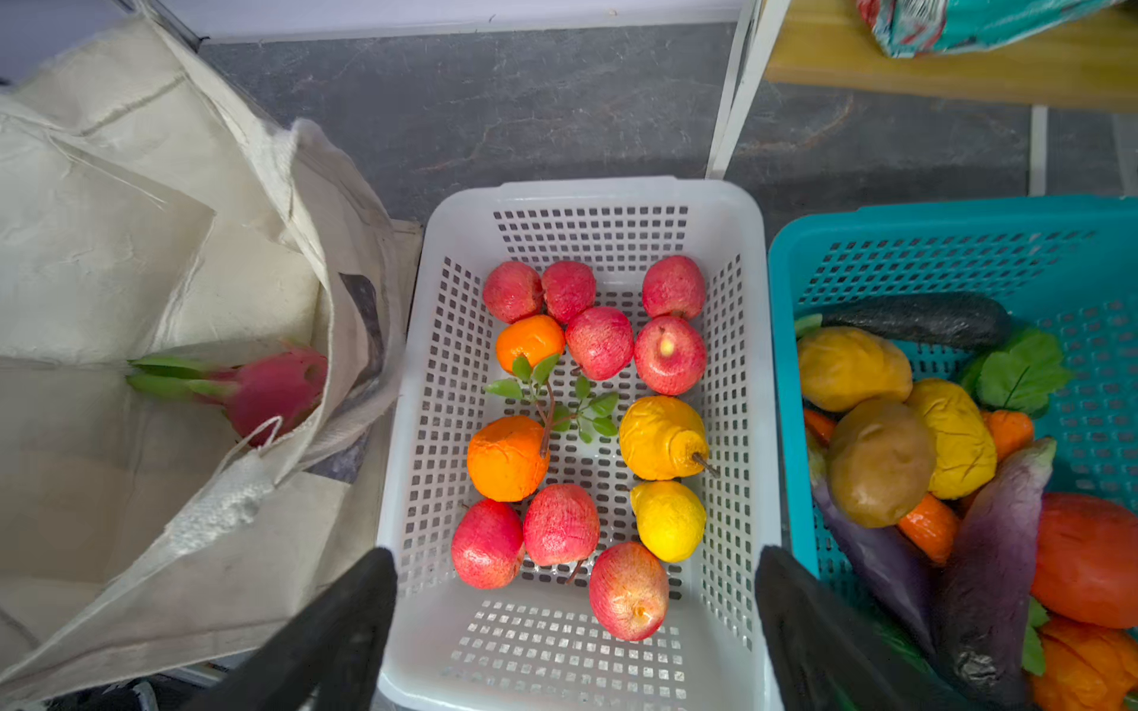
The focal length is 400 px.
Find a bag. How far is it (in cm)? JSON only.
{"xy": [199, 235], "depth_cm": 34.8}
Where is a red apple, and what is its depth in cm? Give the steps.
Pixel: (630, 579)
Endpoints: (589, 591), (668, 591)
Apparent size = 668 - 589 = 79 px
Real size ≈ 5.6 cm
Depth = focal length × real size / apparent size = 400 × 5.6 / 79 = 28.4 cm
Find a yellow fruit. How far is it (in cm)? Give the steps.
Pixel: (670, 512)
Endpoints: (638, 529), (705, 510)
Apparent size = √((705 - 638)² + (529 - 510)²) = 70 px
Real size ≈ 5.2 cm
Depth = focal length × real size / apparent size = 400 × 5.2 / 70 = 29.7 cm
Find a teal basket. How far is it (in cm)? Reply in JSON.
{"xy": [1045, 253], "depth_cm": 28.4}
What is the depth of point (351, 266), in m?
0.231
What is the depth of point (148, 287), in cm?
32.6
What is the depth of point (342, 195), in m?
0.240
